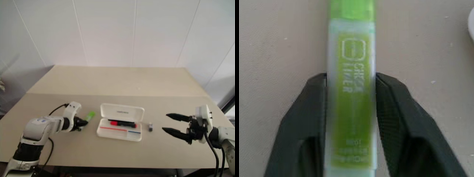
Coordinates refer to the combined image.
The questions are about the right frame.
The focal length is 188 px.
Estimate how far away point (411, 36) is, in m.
0.11
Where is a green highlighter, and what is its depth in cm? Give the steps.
Pixel: (352, 59)
Edges: (327, 71), (375, 71)
Apparent size = 375 - 327 = 48 px
Real size ≈ 2.4 cm
Distance from the camera = focal length * real size / apparent size = 188 * 2.4 / 48 = 9.4 cm
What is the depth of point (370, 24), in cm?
9.8
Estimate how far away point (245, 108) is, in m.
0.10
